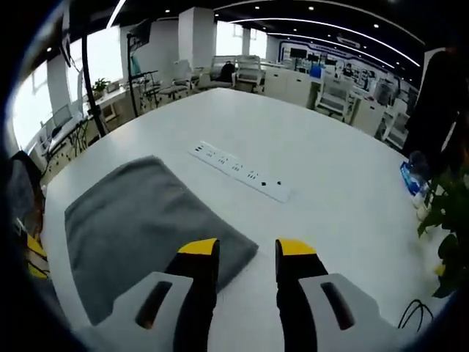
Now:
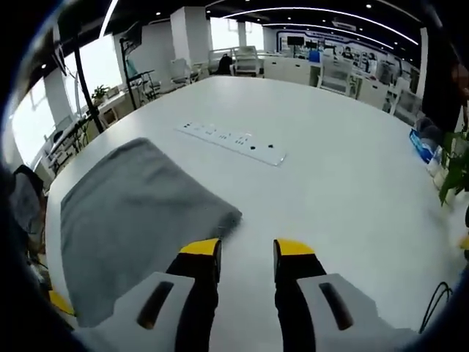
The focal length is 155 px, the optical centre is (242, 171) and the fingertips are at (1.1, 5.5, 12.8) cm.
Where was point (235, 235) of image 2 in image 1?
[248, 266]
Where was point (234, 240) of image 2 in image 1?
[247, 271]
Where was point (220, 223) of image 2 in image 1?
[238, 259]
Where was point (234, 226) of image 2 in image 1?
[250, 260]
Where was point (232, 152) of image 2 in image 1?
[245, 186]
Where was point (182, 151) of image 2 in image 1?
[197, 179]
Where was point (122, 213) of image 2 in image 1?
[134, 237]
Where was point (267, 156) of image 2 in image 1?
[276, 193]
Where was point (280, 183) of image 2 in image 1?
[287, 220]
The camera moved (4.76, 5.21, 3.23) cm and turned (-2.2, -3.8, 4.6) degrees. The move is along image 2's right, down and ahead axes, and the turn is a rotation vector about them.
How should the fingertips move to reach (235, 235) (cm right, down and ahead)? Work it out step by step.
Match in image 1: (248, 266)
Lens distortion: too large to triangulate
Depth ≈ 17.2 cm
Right of the camera ≈ -0.8 cm
Down from the camera ≈ 7.6 cm
From the fingertips = (right, down, depth) - fingertips = (-0.8, 7.6, 17.2) - (1.1, 5.5, 12.8) = (-1.9, 2.1, 4.4) cm
Would the fingertips close on that exact spot? no
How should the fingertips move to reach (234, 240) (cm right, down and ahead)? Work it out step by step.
Match in image 1: (247, 271)
Lens distortion: too large to triangulate
Depth ≈ 16.8 cm
Right of the camera ≈ -1.0 cm
Down from the camera ≈ 8.0 cm
From the fingertips = (right, down, depth) - fingertips = (-1.0, 8.0, 16.8) - (1.1, 5.5, 12.8) = (-2.1, 2.5, 4.0) cm
Would the fingertips close on that exact spot? no
